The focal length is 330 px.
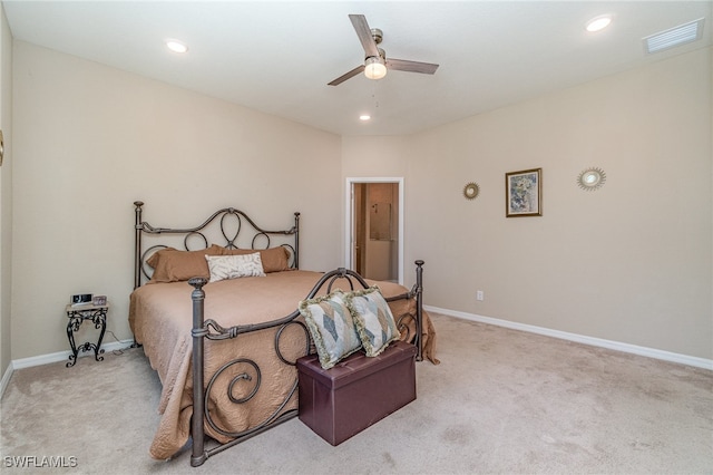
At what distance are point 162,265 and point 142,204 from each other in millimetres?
645

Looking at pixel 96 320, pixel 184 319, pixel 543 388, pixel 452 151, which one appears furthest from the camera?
pixel 452 151

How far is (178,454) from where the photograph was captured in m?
1.71

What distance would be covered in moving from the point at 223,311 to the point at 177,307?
1.40 ft

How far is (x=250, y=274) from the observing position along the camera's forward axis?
3.54m

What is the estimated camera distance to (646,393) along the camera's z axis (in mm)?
2396

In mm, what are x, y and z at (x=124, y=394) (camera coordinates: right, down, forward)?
(-1630, 1098, 2344)

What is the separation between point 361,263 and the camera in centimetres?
757

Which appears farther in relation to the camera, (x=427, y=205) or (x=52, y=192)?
(x=427, y=205)

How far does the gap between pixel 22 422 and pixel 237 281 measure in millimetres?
1630

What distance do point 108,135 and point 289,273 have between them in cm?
219

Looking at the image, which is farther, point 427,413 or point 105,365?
point 105,365

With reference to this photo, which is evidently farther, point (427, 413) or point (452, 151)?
point (452, 151)

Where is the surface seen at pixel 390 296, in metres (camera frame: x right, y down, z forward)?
(0.27, 0.47, 2.70)

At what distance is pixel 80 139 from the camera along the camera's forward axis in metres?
3.00

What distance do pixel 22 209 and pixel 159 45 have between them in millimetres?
1759

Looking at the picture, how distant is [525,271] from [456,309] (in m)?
1.08

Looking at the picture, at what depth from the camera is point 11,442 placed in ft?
5.85

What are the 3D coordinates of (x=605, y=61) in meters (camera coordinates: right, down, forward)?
(2.25, -1.59, 3.02)

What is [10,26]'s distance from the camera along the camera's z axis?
2568 millimetres

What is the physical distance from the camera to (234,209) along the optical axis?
405 cm

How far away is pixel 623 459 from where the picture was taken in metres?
1.70

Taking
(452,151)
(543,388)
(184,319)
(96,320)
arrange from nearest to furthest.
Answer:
1. (184,319)
2. (543,388)
3. (96,320)
4. (452,151)
